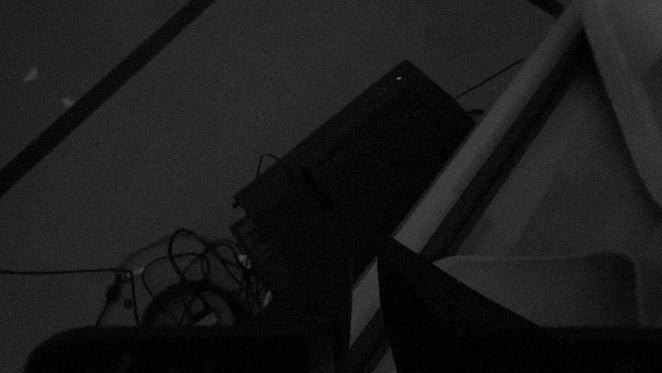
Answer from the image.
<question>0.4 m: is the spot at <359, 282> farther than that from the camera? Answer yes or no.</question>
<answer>No</answer>
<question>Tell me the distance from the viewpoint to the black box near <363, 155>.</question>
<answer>I'd say 0.693 m.</answer>
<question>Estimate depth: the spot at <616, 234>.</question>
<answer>That's 0.312 m.</answer>
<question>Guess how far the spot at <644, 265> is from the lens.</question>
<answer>Depth: 0.265 m.</answer>
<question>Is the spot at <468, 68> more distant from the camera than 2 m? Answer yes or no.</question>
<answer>No</answer>
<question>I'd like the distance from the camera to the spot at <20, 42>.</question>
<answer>Around 1.317 m.</answer>
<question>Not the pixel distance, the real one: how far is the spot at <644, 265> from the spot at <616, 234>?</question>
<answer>My estimate is 0.052 m.</answer>
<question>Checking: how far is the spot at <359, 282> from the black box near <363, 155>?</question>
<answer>Roughly 0.428 m.</answer>
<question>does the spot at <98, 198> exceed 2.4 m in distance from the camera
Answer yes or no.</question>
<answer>No</answer>
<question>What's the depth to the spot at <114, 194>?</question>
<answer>I'd estimate 1.174 m.</answer>
